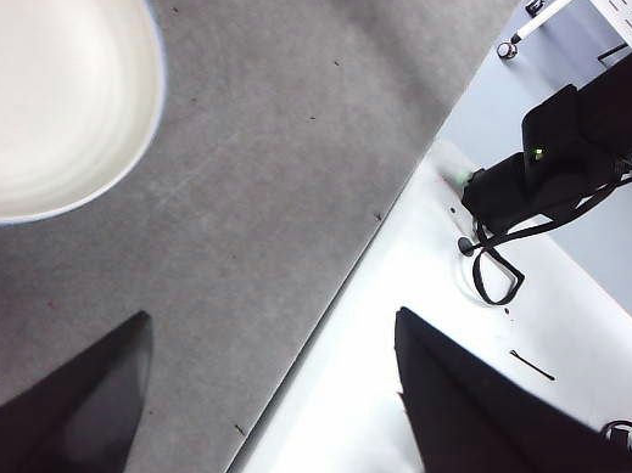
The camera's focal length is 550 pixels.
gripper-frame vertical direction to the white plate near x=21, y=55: up
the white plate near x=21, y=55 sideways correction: left: 14.4 centimetres
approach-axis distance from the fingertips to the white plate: 21.4 centimetres
